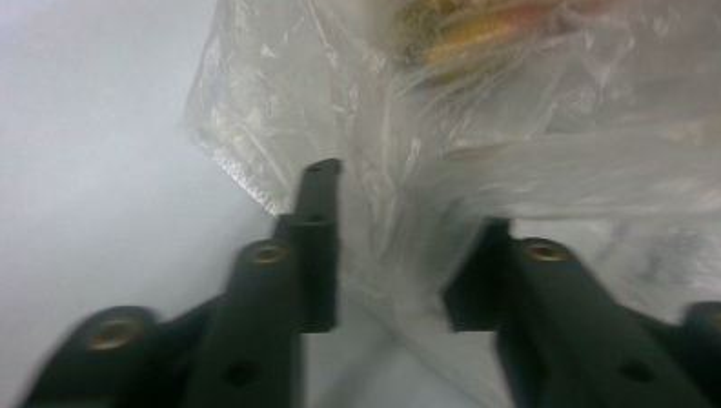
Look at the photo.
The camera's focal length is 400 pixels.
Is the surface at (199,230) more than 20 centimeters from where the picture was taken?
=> No.
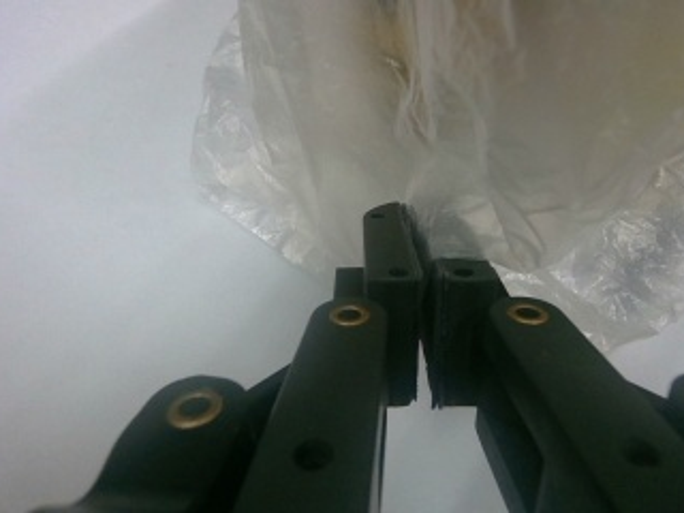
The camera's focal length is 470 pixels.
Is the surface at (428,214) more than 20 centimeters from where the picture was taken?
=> No.
